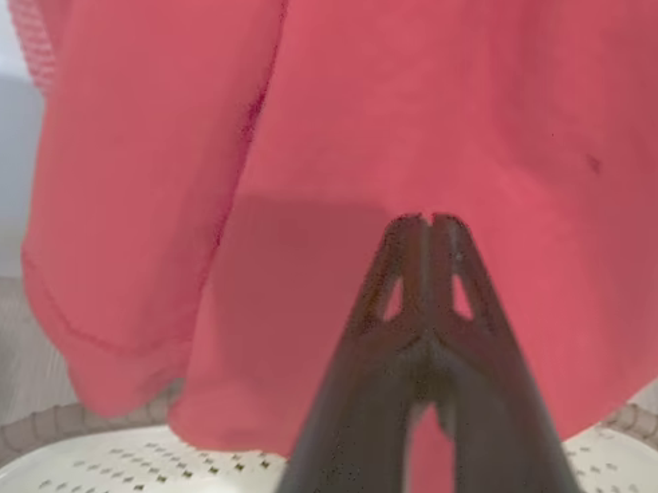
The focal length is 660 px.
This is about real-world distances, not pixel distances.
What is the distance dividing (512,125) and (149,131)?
6.3 cm

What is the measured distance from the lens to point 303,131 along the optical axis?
10.9 cm

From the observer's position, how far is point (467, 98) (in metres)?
0.112

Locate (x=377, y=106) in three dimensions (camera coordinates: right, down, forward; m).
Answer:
(0.008, -0.023, 0.106)

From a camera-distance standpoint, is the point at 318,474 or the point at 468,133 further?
the point at 468,133

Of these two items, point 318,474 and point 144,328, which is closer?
point 318,474

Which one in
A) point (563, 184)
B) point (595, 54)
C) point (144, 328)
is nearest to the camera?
point (595, 54)

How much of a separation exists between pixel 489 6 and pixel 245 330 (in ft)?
0.289

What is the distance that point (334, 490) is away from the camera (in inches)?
2.59

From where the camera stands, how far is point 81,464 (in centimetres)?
28.4

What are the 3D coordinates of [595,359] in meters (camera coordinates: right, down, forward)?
(0.066, 0.029, 0.161)

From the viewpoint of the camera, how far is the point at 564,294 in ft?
0.481

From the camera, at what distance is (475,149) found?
12.2 centimetres

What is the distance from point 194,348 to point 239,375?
0.042 feet

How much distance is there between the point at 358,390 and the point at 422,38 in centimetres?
5.4

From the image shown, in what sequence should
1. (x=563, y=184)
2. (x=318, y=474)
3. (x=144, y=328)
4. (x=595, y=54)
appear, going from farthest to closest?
(x=144, y=328) → (x=563, y=184) → (x=595, y=54) → (x=318, y=474)

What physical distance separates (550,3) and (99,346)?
12.2 cm

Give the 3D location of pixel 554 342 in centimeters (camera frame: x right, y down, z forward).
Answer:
(5.3, 2.3, 15.5)

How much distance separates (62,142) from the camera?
12.3cm

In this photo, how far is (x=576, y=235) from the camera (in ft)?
0.439

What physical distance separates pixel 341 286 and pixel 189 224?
0.032 m

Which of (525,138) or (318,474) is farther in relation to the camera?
(525,138)

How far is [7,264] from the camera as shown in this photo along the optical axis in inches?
14.05
